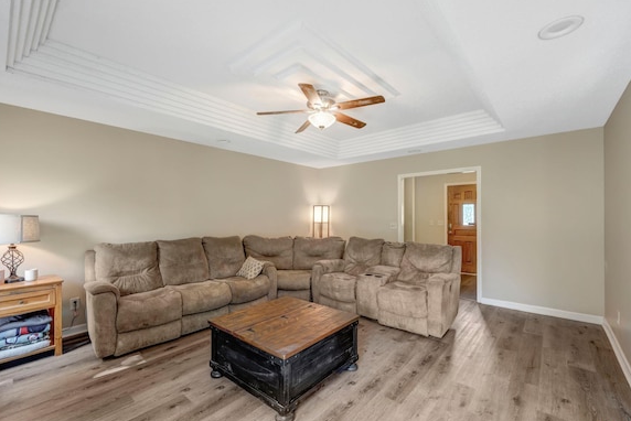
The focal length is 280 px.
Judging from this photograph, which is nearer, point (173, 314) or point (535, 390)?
point (535, 390)

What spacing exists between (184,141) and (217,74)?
66.9 inches

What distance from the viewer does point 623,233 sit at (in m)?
2.60

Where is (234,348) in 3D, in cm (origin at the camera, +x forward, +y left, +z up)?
(225, 65, -111)

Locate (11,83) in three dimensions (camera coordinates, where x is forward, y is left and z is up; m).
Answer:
(2.42, 2.61, 1.09)

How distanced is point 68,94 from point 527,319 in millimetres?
5767

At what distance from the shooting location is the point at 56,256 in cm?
310

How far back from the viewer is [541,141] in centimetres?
394

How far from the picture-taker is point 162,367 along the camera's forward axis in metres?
2.51

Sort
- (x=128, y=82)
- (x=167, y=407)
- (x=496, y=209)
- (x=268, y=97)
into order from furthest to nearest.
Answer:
(x=496, y=209) → (x=268, y=97) → (x=128, y=82) → (x=167, y=407)

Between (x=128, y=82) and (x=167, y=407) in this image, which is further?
(x=128, y=82)

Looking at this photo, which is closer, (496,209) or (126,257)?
(126,257)

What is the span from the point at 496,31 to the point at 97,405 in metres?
3.71

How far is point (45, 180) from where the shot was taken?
10.0 ft

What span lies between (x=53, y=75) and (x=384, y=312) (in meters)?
4.03

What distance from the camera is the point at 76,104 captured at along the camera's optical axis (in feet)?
9.33

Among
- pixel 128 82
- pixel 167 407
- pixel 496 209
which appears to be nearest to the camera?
pixel 167 407

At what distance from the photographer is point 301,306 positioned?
2806mm

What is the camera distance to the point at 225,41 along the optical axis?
228 centimetres

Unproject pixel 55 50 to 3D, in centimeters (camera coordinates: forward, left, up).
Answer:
(235, 216, 133)

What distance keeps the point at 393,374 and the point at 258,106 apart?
10.8 feet

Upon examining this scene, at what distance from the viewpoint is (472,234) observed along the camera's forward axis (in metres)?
6.37

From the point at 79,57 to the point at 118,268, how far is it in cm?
211
